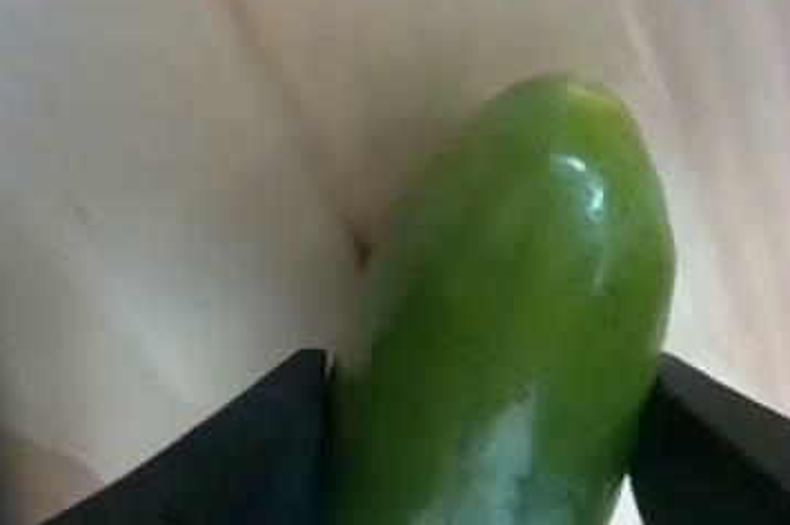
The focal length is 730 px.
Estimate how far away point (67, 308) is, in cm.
10.9
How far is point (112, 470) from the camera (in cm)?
12.5
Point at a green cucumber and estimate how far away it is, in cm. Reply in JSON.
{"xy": [497, 377], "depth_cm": 8.0}
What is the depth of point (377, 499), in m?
0.088
